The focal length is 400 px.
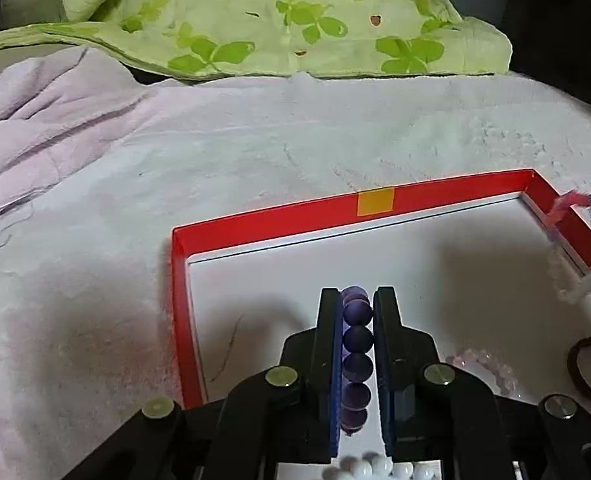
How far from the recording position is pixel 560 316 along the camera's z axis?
20.2cm

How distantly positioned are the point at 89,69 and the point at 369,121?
0.304m

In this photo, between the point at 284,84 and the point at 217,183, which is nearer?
the point at 217,183

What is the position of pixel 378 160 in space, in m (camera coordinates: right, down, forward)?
(0.068, -0.066, 0.317)

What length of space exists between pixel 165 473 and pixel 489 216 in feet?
0.881

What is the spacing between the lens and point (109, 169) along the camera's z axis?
317mm

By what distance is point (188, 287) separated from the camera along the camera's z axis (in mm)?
216

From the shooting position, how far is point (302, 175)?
30.2cm

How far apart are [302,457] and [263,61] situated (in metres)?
0.445

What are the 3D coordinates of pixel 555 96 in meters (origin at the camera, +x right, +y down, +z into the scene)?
(0.373, -0.202, 0.451)

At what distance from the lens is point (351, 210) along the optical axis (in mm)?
243

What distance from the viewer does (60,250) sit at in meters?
0.252

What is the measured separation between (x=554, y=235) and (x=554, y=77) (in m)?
0.760

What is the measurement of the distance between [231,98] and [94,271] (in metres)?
0.235

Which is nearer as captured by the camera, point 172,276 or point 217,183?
point 172,276

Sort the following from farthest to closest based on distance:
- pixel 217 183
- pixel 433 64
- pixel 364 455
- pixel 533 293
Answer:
pixel 433 64 > pixel 217 183 > pixel 533 293 > pixel 364 455

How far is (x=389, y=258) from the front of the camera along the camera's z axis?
0.235m

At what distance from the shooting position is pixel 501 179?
26.0cm

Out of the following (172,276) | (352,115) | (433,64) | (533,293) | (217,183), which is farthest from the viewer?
(433,64)

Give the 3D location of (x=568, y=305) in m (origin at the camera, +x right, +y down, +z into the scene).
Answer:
(0.172, 0.047, 0.207)

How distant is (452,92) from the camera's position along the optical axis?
1.392ft

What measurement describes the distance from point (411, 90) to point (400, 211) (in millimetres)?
235
